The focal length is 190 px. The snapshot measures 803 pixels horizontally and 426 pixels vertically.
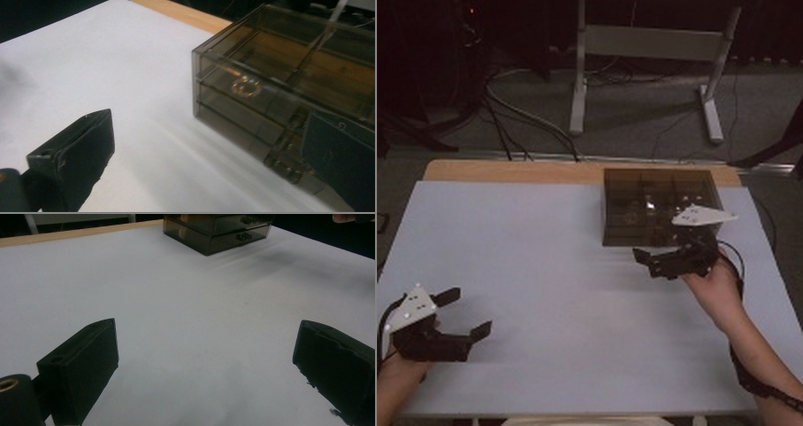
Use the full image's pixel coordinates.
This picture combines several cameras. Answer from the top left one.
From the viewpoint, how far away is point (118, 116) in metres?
0.263

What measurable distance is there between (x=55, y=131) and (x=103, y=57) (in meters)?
0.160

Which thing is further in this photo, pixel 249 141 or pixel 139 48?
pixel 139 48

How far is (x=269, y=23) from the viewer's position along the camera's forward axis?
0.237 meters

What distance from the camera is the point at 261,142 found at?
19.2cm

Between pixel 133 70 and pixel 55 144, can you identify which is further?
pixel 133 70

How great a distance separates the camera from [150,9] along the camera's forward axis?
0.475 metres

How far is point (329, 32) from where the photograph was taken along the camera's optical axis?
0.204 meters

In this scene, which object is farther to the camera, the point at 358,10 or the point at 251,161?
the point at 358,10

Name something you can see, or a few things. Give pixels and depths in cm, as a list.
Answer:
- drawer knob (286, 169): 18.8 cm

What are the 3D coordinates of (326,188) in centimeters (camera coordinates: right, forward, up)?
(12.2, 16.7, -7.3)

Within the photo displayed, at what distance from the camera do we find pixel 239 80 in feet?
0.537

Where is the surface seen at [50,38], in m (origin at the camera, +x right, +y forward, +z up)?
(-0.294, 0.409, 0.145)

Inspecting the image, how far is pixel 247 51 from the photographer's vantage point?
0.835 ft

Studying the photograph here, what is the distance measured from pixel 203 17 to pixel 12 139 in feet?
1.374

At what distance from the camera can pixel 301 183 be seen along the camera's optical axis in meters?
0.186

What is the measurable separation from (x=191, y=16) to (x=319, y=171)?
0.444m

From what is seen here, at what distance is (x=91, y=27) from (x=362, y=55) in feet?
1.573
